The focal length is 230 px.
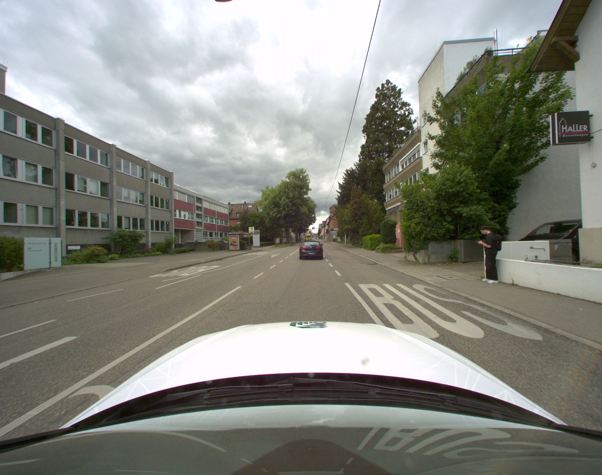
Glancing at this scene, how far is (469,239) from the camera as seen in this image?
37.4 ft

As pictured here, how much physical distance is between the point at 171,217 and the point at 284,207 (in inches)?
831

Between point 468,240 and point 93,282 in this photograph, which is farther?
point 468,240

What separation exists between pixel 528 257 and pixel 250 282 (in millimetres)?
9028

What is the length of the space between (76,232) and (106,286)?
1714 centimetres

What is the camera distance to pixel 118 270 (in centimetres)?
1266

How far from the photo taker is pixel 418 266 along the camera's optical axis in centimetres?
1081

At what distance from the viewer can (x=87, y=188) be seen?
2425 cm

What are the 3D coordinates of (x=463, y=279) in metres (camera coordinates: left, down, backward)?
(-5.28, 1.42, -7.51)

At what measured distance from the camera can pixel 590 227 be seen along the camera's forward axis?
700 cm

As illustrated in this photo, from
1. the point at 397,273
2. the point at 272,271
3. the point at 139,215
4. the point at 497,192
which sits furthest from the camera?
the point at 139,215

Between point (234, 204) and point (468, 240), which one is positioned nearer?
point (468, 240)

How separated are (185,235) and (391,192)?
37179 millimetres

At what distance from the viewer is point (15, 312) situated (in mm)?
5560

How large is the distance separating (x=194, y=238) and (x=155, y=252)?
15238mm

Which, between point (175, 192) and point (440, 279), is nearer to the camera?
point (440, 279)

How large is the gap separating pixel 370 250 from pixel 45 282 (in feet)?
73.9

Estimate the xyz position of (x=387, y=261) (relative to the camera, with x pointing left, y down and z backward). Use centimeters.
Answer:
(-490, 151, -1344)

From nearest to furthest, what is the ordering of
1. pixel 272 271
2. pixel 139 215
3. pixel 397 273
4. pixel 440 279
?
1. pixel 440 279
2. pixel 397 273
3. pixel 272 271
4. pixel 139 215

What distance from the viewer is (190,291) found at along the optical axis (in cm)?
681

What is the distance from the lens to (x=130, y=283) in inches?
370

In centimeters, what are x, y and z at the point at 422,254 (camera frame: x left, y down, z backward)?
(-611, 92, -1175)

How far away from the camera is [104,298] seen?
6700 millimetres
